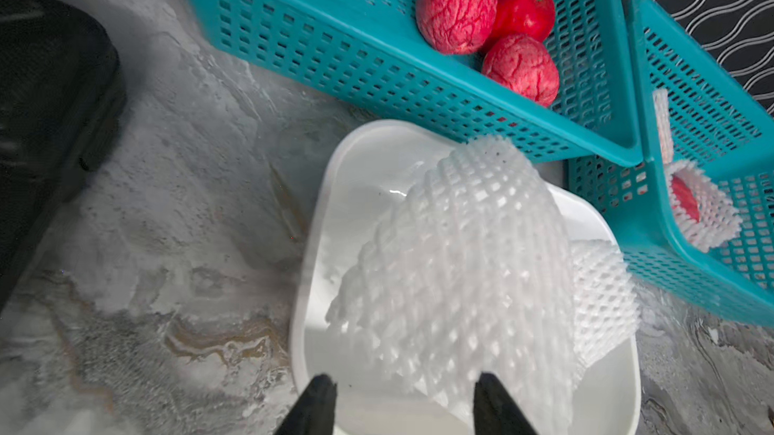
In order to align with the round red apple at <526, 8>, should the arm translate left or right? right
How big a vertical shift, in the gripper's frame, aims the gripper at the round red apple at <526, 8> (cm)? up 8.7 cm
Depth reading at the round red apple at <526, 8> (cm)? ~32.2 cm
